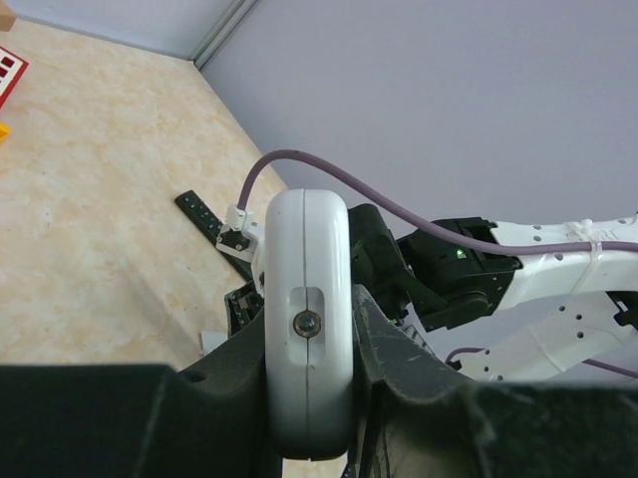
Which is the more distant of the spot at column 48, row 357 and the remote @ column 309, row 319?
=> spot at column 48, row 357
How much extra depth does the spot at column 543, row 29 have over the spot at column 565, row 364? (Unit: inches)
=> 9.2
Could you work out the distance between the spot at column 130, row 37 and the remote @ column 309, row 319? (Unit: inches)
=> 32.8
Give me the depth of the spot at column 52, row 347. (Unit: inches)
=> 13.7
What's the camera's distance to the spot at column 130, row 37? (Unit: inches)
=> 29.7
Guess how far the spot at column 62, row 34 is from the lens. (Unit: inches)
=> 23.9
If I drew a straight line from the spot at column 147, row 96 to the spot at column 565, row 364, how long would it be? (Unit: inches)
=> 27.0
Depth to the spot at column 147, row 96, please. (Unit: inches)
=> 26.7
